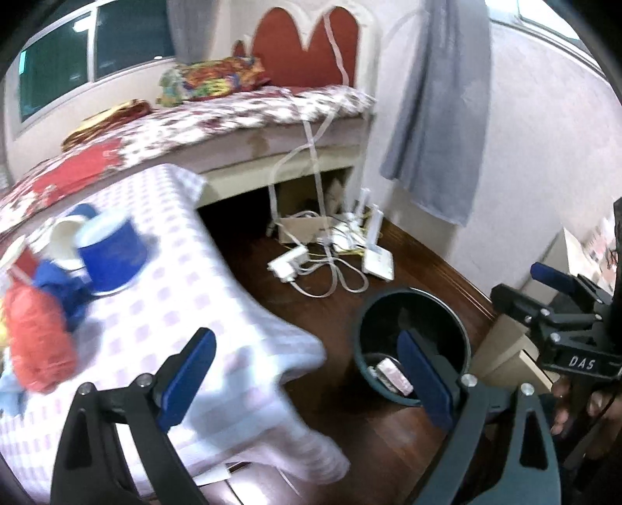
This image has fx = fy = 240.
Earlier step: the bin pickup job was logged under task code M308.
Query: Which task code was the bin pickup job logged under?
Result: It was logged under M308.
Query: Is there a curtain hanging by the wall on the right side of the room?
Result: Yes, a grey one.
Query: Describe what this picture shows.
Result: A fisheye view of a bedroom with a bed, a table under a checkered cloth, an open bin on a dark wood floor, and black and blue gripper jaws in the foreground.
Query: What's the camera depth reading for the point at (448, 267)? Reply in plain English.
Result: The camera sees the point at (448, 267) at a depth of 75.6 cm.
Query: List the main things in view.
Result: A bed with a patterned cover, a colorful pillow, grey curtains, white cables and a power strip, a bin, a checkered cloth, a blue and white container, a red plastic bag and gripper jaws.
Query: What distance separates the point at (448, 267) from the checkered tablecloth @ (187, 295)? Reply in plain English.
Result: The distance separating the point at (448, 267) and the checkered tablecloth @ (187, 295) is roughly 85.1 cm.
